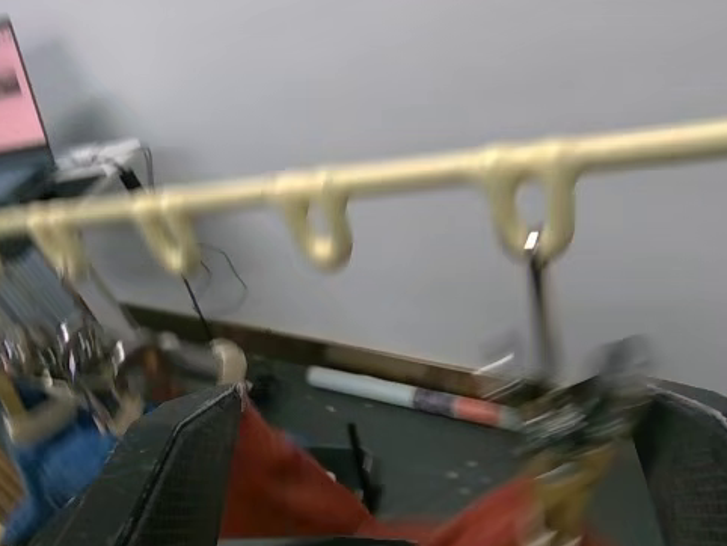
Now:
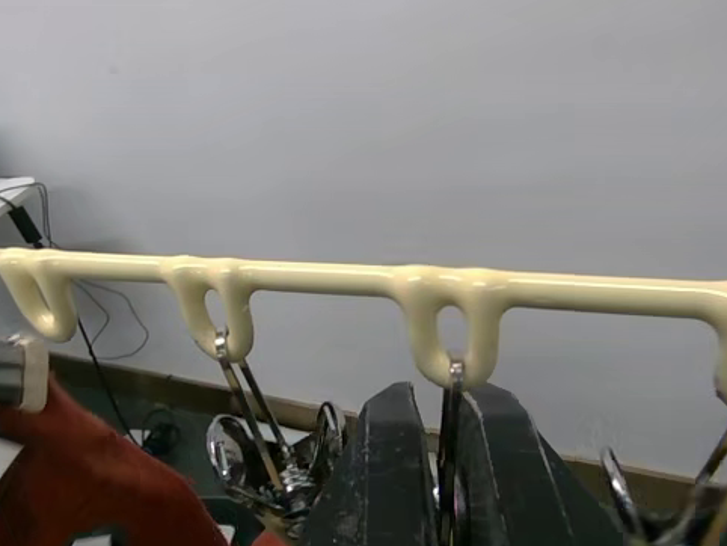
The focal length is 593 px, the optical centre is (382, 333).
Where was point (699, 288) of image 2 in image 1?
moved
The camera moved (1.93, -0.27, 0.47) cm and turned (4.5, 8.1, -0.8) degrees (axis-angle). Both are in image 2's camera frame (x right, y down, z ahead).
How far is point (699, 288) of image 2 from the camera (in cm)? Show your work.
In image 1: it moved, so can't triangulate
Depth by eye: about 9.1 cm
